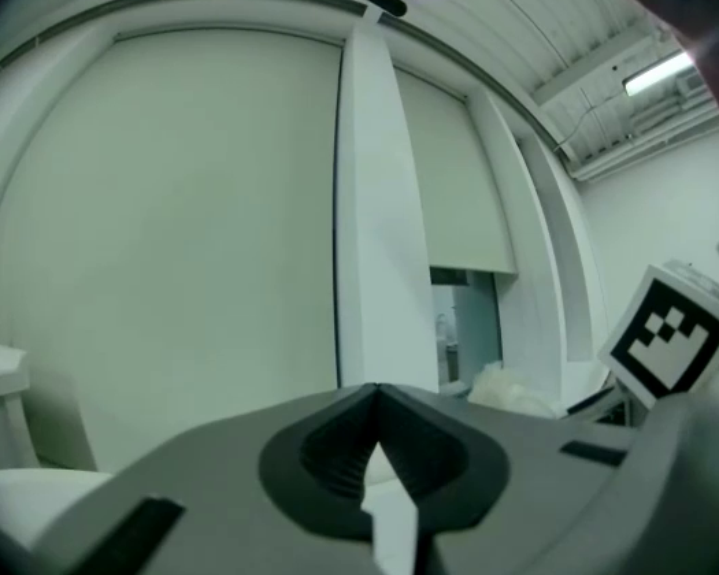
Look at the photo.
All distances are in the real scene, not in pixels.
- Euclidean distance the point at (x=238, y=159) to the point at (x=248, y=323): 54 cm
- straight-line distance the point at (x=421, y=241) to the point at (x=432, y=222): 33 cm
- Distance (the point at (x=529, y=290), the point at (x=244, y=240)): 139 cm
